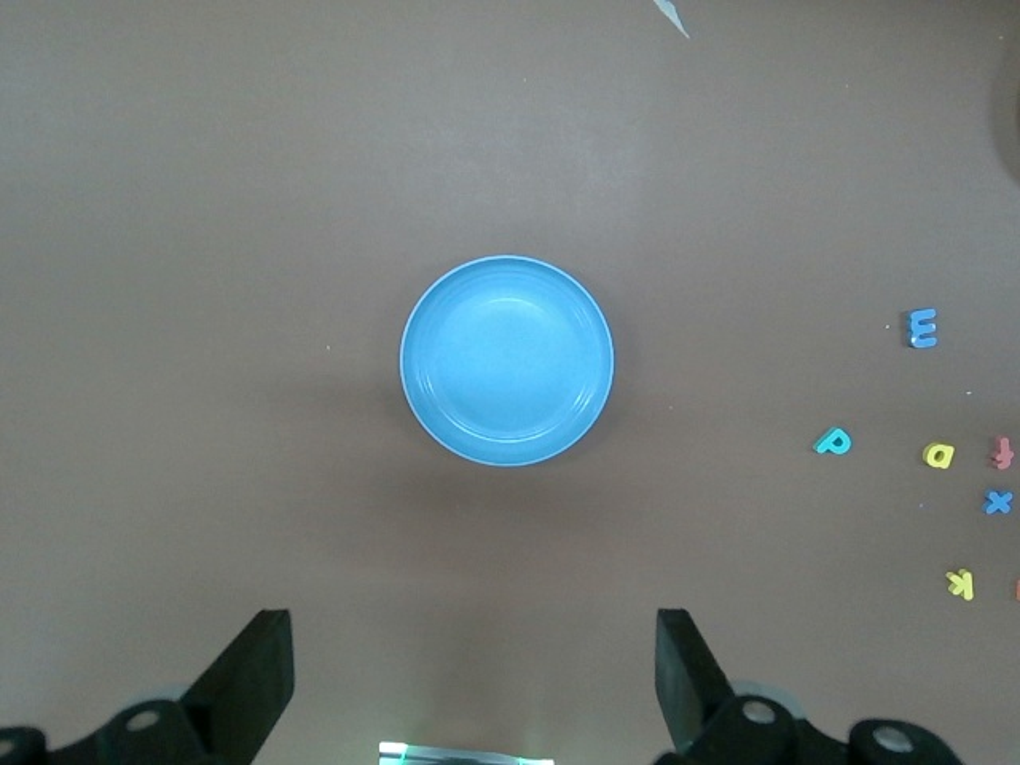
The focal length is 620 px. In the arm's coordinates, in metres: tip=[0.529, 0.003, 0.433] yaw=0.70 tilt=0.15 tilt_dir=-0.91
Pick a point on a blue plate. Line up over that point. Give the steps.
Blue plate: pixel (507, 343)
Going straight down, the gripper lands at: (506, 347)
Offset right in the picture ~ 0.001 m
Offset up in the picture ~ 0.004 m
Picture right, in the arm's axes = (cos(yaw), sin(yaw)) = (cos(0.70), sin(0.70)) = (0.765, 0.644)
Picture up, in the arm's axes = (-sin(yaw), cos(yaw)) = (-0.644, 0.765)
Move = offset right * picture right + offset up * picture up = 0.001 * (0.765, 0.644) + 0.004 * (-0.644, 0.765) = (-0.002, 0.004) m
Goal = tip + move = (0.529, 0.003) + (-0.002, 0.004) = (0.527, 0.007) m
Length of the move = sqrt((-0.002)**2 + 0.004**2) = 0.004 m
Lined up to begin with (within 0.02 m)? 0.004 < 0.02, so yes
